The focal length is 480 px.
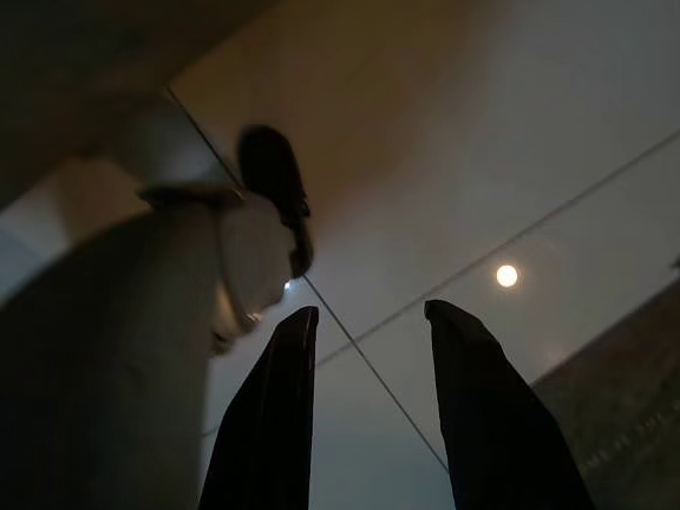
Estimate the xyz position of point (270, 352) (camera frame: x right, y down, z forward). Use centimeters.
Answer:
(-1.3, 1.8, 8.7)

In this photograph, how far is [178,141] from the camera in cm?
53.5

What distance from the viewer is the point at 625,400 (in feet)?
2.095

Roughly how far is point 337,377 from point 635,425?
408 millimetres

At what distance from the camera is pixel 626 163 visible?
575 millimetres

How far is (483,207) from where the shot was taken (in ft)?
1.899

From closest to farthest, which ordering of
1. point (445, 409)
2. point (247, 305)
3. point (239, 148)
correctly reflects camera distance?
point (445, 409) < point (247, 305) < point (239, 148)

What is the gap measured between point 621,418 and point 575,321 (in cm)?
15.5

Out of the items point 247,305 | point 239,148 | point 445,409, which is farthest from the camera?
point 239,148

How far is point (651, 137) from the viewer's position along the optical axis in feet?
1.868

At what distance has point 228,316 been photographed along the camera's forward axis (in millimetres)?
247

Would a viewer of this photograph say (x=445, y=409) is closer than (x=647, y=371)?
Yes

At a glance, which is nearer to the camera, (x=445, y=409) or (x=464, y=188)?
(x=445, y=409)

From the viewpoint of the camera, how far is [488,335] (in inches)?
3.59

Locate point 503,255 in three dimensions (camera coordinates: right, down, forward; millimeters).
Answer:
(202, 1, 595)

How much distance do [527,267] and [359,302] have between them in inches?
8.42

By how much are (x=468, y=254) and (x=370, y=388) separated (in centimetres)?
21.5

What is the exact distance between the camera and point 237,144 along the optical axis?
539 mm

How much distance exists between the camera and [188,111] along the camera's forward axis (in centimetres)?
52.7

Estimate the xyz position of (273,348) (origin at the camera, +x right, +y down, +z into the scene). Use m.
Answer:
(-0.012, 0.017, 0.088)

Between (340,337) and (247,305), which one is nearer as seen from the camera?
(247,305)

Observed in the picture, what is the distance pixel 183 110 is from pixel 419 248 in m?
0.315

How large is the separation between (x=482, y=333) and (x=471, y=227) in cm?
51.3
